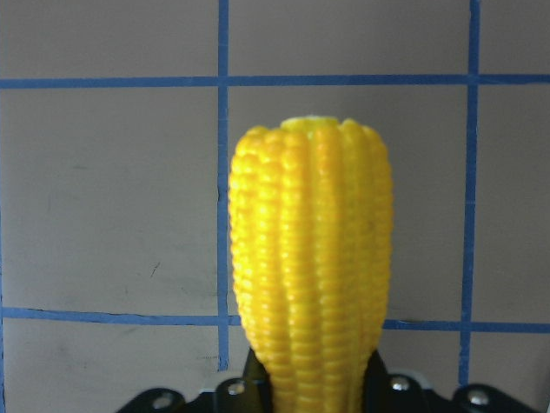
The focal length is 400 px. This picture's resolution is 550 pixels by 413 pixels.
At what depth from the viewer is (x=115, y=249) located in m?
0.415

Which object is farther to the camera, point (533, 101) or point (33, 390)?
point (33, 390)

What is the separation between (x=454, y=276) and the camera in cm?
39.3

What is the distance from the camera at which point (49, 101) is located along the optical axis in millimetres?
411

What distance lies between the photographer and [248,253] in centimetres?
12.2

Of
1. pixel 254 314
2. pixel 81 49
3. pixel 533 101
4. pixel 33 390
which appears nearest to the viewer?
pixel 254 314

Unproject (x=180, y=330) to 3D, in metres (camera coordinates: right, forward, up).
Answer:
(-0.098, 0.416, -0.128)

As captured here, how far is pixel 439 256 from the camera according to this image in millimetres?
393

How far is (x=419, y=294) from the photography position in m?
0.396

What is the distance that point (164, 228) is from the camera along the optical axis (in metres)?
0.410

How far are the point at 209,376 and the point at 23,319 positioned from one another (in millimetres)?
207

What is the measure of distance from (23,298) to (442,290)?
0.432 meters

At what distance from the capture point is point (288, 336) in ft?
0.400

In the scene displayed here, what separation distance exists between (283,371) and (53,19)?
0.434 metres

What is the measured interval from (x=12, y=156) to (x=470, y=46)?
0.470m

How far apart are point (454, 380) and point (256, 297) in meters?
0.362

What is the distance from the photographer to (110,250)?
0.416 metres

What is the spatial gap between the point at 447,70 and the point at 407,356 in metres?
0.282

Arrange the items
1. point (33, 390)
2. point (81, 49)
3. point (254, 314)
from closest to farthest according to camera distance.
point (254, 314), point (81, 49), point (33, 390)

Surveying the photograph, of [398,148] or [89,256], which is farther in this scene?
[89,256]

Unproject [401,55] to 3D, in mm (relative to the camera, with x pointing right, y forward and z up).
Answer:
(122, 384, 145)

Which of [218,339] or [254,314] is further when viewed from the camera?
[218,339]

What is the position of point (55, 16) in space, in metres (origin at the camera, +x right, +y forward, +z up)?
(-0.222, 0.405, 0.191)
